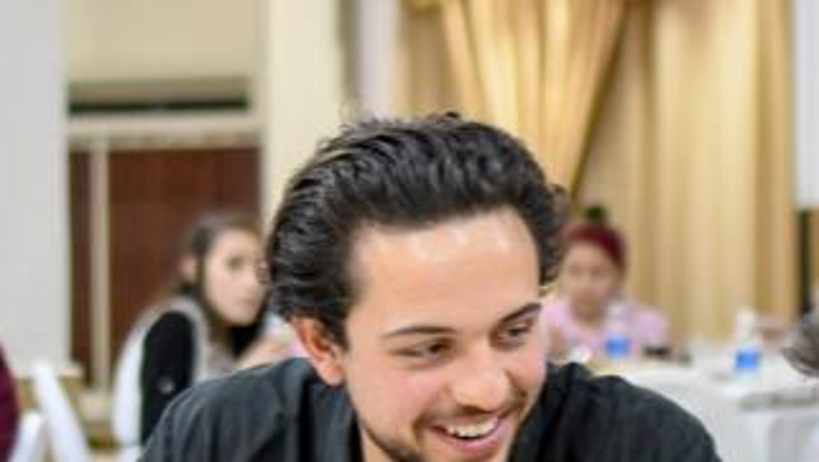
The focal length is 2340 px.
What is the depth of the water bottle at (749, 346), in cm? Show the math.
Edge pixels: (747, 307), (747, 376)
Actual size: about 20.4 cm
Size in the image = 376 - 307 = 69 px
Distance from the camera = focal length * actual size / size in the image = 2340 * 20.4 / 69 = 691.8 cm
